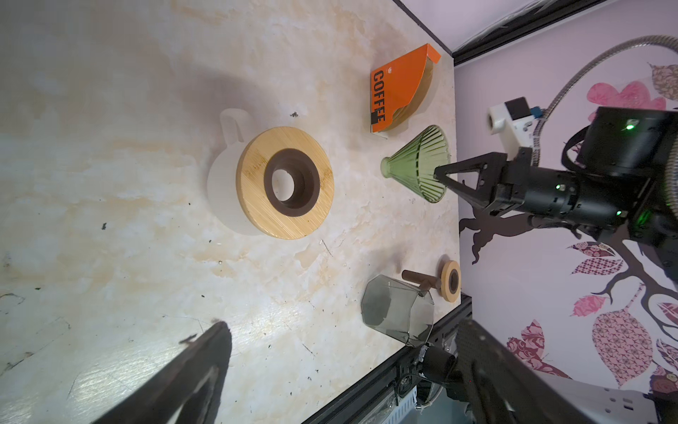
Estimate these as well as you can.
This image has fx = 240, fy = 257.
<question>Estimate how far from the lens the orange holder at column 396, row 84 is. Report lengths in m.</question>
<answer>0.415 m</answer>
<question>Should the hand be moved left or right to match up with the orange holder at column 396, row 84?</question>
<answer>right</answer>
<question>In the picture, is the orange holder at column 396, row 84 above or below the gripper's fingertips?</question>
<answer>above</answer>
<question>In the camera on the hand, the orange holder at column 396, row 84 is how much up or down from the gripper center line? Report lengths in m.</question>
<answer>up 0.074 m</answer>
